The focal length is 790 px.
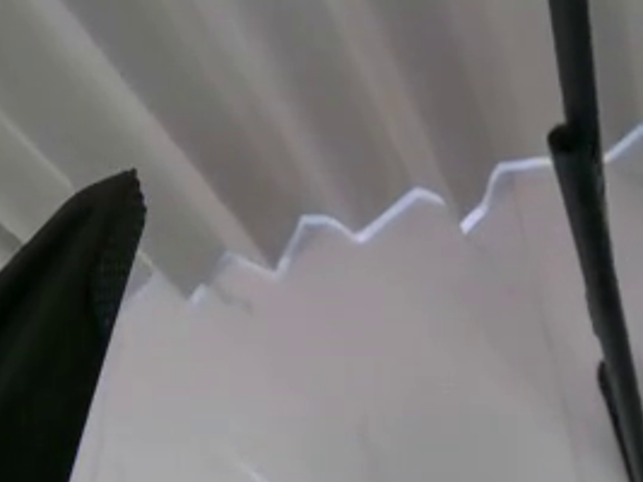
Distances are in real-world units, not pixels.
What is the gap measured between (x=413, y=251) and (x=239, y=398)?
39.1 centimetres

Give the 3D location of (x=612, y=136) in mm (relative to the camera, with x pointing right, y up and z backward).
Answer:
(505, 181, -1311)

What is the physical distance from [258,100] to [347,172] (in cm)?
22.0

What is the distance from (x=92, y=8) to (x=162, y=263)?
0.53 m

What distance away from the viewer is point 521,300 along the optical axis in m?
1.26

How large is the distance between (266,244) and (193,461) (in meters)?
0.39

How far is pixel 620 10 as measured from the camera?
112.7cm

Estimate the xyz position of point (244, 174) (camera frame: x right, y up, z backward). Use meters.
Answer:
(-0.126, 0.113, -1.337)

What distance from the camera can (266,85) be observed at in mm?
1186

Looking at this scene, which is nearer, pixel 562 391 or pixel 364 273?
pixel 562 391

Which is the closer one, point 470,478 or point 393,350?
point 470,478

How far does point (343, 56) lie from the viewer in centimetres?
117.1

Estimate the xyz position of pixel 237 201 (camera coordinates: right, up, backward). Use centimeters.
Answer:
(-14.1, 6.9, -136.1)

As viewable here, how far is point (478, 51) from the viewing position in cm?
119.2

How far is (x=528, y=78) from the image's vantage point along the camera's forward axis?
1.22 m

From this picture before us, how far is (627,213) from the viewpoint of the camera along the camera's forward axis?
1.27 metres

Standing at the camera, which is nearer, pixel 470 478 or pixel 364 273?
pixel 470 478

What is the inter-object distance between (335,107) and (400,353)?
41.3 cm

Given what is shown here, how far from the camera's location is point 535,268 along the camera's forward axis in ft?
4.20

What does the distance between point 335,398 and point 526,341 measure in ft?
1.05

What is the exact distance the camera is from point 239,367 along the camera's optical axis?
138.0 cm
